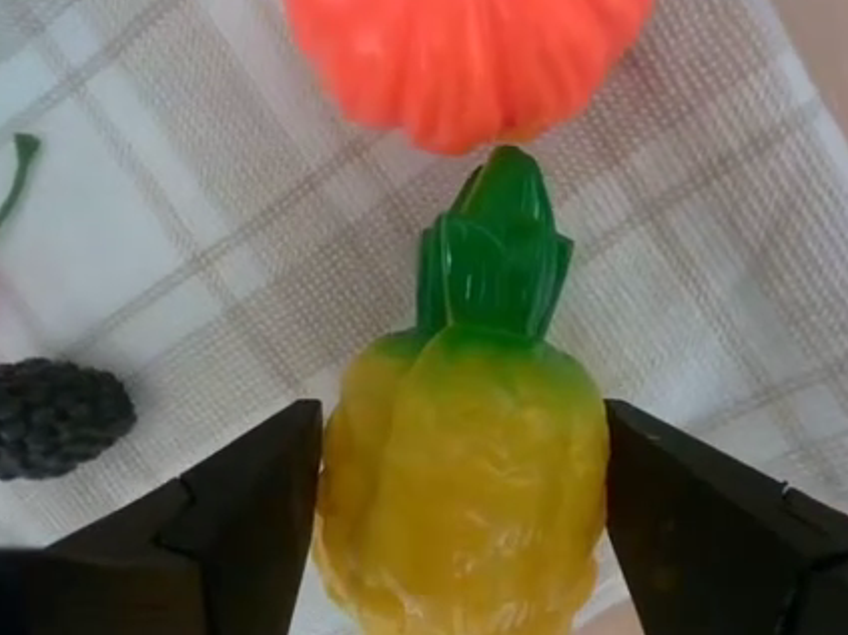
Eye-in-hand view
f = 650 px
If the arm drove the camera straight at either of the orange pumpkin located at column 466, row 35 or the blackberry located at column 47, row 419 at the same speed, which would leave more time to stop before impact?
Answer:
the blackberry
If I'm looking into the lens and want the blackberry located at column 47, row 419 moved next to the yellow toy pineapple located at column 464, row 505, do I move it to my right or left?
Answer:
left
If the arm carries something sideways from the blackberry located at column 47, row 419 to the green crown located at column 492, row 255, which direction does it move across the picture, right or left?
Answer:
right
Reading the picture upward from its lower edge, which comes last, the blackberry located at column 47, row 419 or the green crown located at column 492, row 255?
Answer:
the green crown
